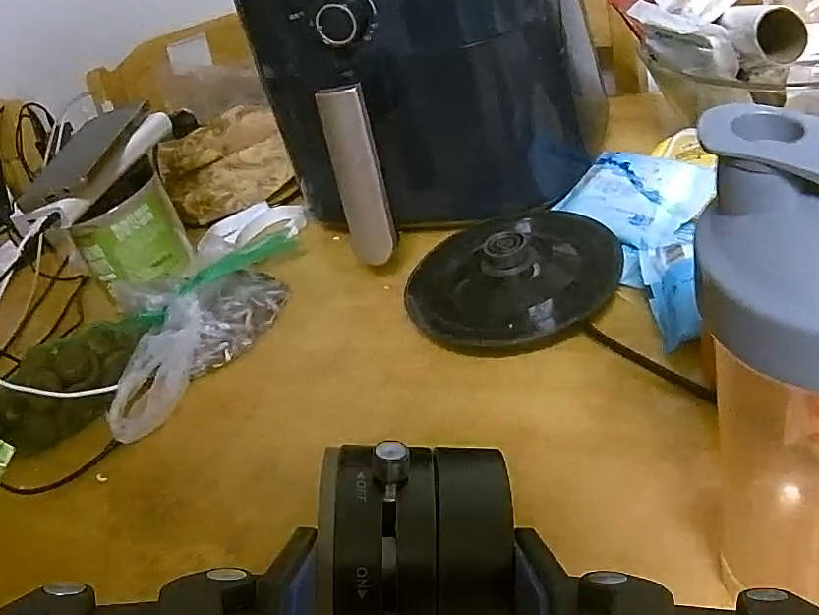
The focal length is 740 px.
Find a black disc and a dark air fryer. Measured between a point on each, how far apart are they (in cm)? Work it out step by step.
Black disc: at (513, 284), depth ≈ 46.4 cm
Dark air fryer: at (415, 27), depth ≈ 45.7 cm
Gap in the image plane ≈ 18.6 cm
Depth gap = 46.4 − 45.7 = 0.7 cm
Straight-line distance = √(gap in the image plane² + depth gap²) = √(18.6² + 0.7²) = 18.6 cm
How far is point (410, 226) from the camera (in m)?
0.564
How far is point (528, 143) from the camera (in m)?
0.500
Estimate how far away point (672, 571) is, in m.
0.306
